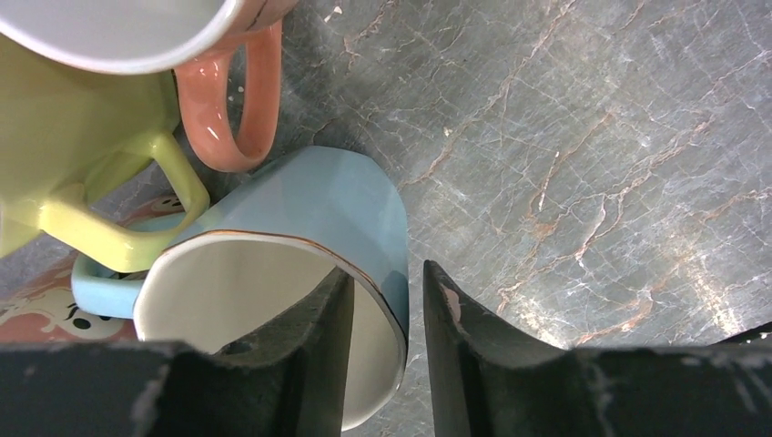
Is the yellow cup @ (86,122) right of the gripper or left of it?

Left.

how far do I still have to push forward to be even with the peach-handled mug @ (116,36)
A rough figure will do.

Approx. 1 cm.

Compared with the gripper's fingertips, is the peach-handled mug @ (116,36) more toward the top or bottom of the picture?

Top.

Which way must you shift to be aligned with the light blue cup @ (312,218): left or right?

Left.

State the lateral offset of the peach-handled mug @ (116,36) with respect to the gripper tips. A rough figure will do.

6 cm left.

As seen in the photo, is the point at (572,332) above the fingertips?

No.

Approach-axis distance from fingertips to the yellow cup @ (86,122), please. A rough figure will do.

Approx. 2 cm.

